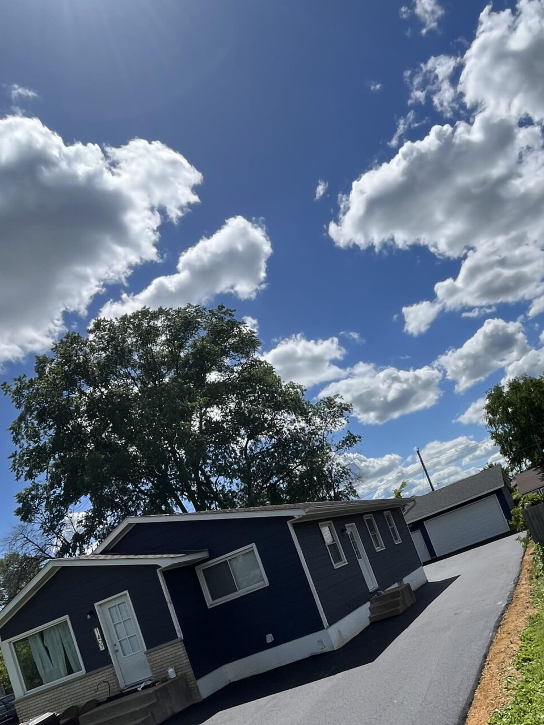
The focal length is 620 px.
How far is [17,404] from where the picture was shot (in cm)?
3089

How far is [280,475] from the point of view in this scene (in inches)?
1218

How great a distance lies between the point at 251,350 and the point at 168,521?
698 inches

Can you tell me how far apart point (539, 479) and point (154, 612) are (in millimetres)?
30767

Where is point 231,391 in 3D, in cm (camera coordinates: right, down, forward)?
(-184, 177, 3187)

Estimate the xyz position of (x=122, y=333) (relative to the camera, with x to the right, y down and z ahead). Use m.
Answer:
(-6.98, -0.98, 32.41)

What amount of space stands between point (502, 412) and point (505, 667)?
3721 centimetres

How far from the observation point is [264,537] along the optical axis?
14961 millimetres

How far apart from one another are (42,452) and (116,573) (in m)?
16.3

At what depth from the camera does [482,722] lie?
5.73m

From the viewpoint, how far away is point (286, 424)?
32121mm

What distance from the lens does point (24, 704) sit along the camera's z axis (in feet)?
52.1

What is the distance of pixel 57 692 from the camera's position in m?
15.5

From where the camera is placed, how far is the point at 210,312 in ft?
110

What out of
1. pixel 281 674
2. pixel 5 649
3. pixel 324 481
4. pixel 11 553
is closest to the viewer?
pixel 281 674

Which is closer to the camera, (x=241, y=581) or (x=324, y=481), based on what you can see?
(x=241, y=581)

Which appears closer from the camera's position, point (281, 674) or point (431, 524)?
point (281, 674)

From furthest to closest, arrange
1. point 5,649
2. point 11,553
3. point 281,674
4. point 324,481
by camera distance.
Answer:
point 11,553 → point 324,481 → point 5,649 → point 281,674

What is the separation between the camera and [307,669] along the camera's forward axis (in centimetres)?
1226

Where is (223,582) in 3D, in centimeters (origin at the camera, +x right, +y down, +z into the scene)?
(-124, 573, 1549)

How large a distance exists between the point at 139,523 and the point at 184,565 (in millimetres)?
2500

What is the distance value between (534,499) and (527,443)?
2600 centimetres

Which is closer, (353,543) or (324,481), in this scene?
(353,543)
